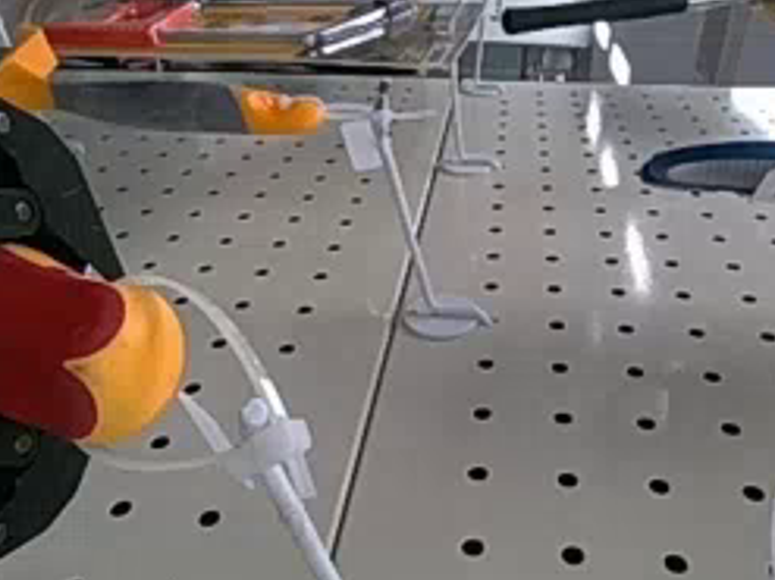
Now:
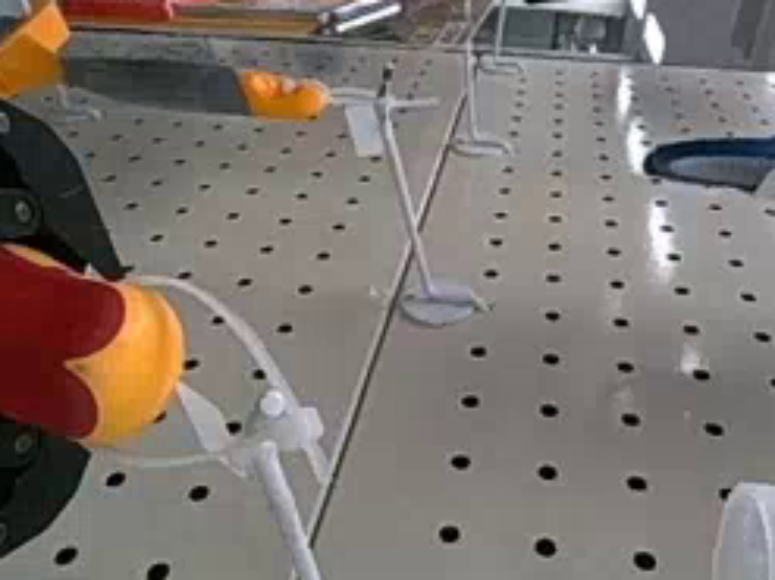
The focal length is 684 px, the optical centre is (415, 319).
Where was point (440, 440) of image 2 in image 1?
[455, 453]
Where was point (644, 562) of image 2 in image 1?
[676, 565]
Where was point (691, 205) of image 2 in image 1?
[683, 213]
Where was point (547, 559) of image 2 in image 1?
[575, 567]
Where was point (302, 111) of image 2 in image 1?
[300, 125]
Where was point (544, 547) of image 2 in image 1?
[571, 555]
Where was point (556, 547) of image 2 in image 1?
[584, 554]
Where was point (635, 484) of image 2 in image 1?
[657, 487]
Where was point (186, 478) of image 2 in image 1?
[195, 503]
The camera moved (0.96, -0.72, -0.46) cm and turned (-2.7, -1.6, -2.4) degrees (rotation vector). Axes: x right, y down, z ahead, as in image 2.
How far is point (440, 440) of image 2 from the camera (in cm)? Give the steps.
Same point in image 1: (455, 453)
Lens distortion: small
Without the rotation = (455, 453) rotated by (2.7, 1.6, 2.4) degrees = (469, 422)
Disparity in x = 469 - 440 = 29 px
Pixels from centre = 469 - 415 = 54 px
Depth = (focal length * move right - pixels from centre * move ahead) / disparity = (684 * 0.96 - 54 * (-0.46)) / 29 = (656.64 - (-24.84)) / 29 = 681.48 / 29 = 23.5 cm
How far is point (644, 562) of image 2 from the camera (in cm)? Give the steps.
Same point in image 1: (676, 565)
Lens distortion: small
Without the rotation = (676, 565) rotated by (2.7, 1.6, 2.4) degrees = (684, 543)
Disparity in x = 684 - 644 = 40 px
Pixels from centre = 684 - 415 = 269 px
Depth = (focal length * move right - pixels from centre * move ahead) / disparity = (684 * 0.96 - 269 * (-0.46)) / 40 = (656.64 - (-123.74)) / 40 = 780.38 / 40 = 19.5 cm
